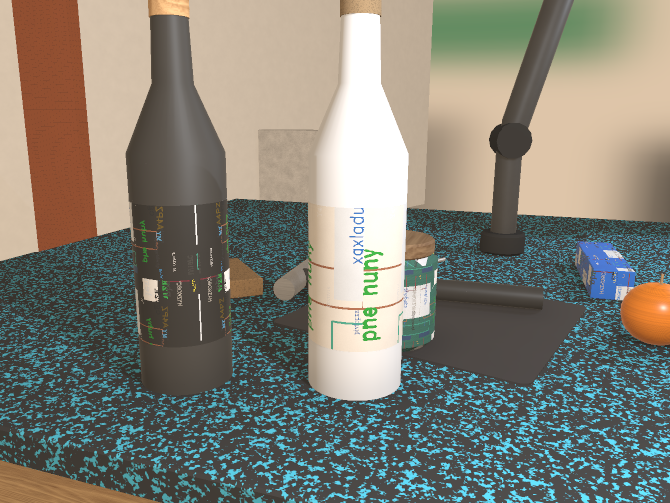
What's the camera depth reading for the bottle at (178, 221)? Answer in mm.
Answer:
427 millimetres
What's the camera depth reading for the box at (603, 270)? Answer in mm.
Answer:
706 millimetres
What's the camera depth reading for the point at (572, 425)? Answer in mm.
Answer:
422 millimetres
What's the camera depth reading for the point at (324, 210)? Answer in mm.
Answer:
429 millimetres
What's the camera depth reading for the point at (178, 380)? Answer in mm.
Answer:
455 millimetres
